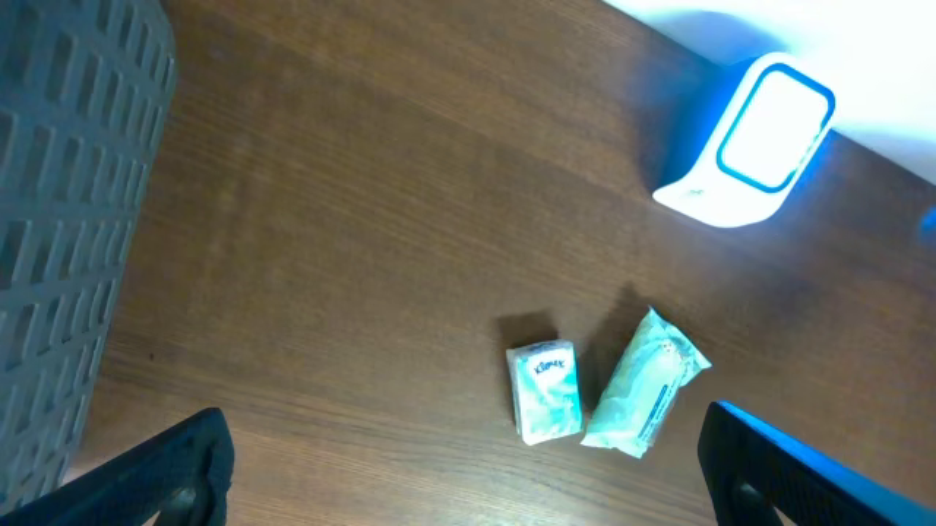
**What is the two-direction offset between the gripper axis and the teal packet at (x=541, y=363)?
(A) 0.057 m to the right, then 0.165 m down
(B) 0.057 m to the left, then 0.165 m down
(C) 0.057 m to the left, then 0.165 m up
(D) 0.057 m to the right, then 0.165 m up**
A

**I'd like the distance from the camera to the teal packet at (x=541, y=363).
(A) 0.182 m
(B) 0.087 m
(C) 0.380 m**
C

